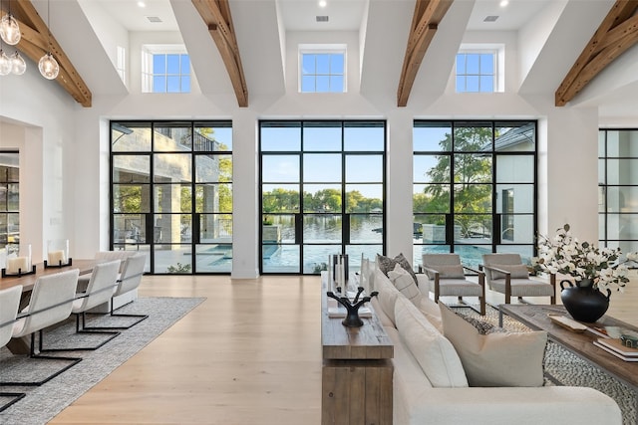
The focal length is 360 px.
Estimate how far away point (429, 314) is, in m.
3.54
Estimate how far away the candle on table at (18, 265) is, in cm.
394.2
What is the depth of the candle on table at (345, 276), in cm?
253.5
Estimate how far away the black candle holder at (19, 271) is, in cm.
388.4
